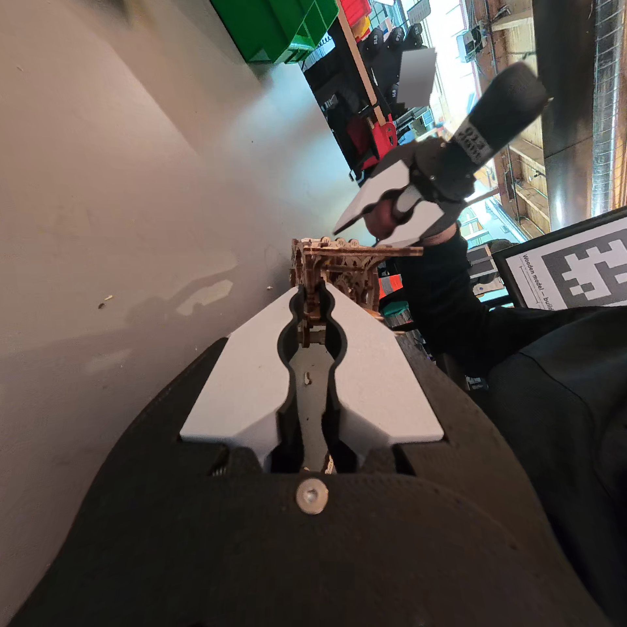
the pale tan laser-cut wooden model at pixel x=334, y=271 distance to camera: 5.7 inches.
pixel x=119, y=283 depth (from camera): 4.4 inches.
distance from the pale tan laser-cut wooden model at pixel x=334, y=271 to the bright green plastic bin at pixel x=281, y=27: 11.8 inches.
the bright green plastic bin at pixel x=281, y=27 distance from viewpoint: 10.6 inches.
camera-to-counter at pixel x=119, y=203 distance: 4.8 inches.
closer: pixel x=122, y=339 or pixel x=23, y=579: Pixel x=23, y=579.
